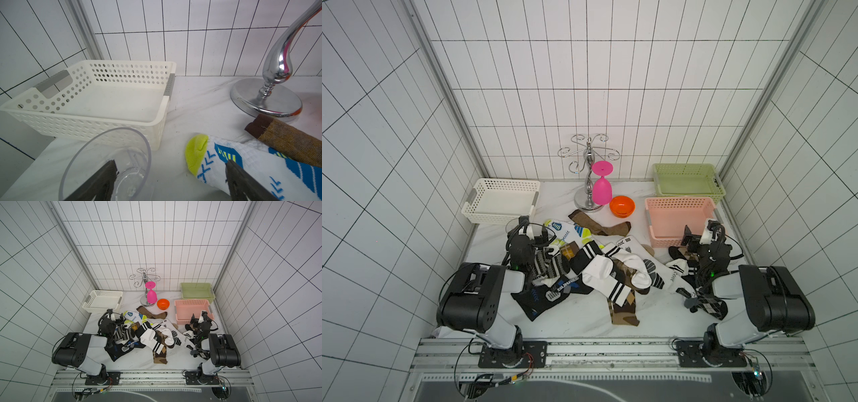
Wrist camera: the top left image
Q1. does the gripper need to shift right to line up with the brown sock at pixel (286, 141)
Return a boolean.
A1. True

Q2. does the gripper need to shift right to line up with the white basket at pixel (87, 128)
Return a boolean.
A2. False

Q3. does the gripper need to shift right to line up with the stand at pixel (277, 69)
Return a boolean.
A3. True

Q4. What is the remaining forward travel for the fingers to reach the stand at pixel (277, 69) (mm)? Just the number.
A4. 175

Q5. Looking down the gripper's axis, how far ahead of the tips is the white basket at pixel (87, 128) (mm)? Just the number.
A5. 85

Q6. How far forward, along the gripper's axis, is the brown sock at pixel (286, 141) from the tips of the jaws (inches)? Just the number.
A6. 2.7

